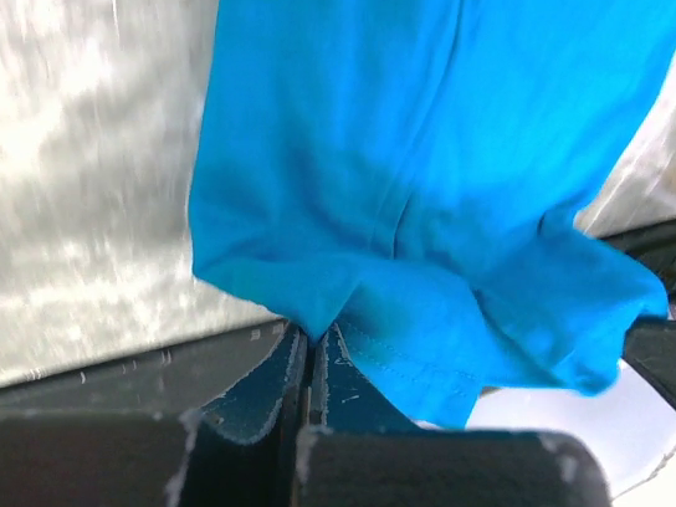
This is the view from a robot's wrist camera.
- What depth would a depth sensor at the camera report for the point at (625,410)? Report lengths in millimeters. Reply in plain English.
- I'd say 531 mm.
- Which sits closer to the camera, the point at (341,495) or the point at (157,35), in this frame? Reply in plain English.
- the point at (341,495)
- What's the distance to the point at (319,239) from the camera position? Report lengths in millimeters. Reply in plain English.
- Close to 195 mm.
- Let me know the depth of the point at (368,346). Report lengths in millimeters. Reply in plain English.
- Estimated at 170 mm.
